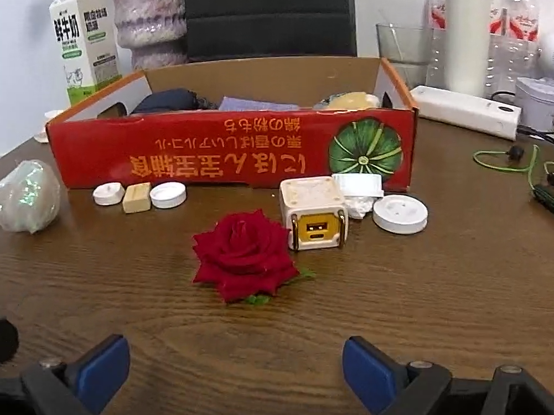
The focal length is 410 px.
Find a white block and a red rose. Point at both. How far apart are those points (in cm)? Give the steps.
White block: pixel (359, 185), depth ≈ 27.8 cm
Red rose: pixel (243, 258), depth ≈ 22.1 cm
Gap in the image plane ≈ 9.5 cm
Depth gap = 27.8 − 22.1 = 5.7 cm
Distance = √(gap in the image plane² + depth gap²) = √(9.5² + 5.7²) = 11.1 cm
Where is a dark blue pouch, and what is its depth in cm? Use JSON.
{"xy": [168, 102], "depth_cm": 45.9}
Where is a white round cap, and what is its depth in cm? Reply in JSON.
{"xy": [399, 215], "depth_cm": 27.1}
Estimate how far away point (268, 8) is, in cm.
51.8
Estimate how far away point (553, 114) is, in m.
0.371
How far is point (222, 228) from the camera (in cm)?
23.3
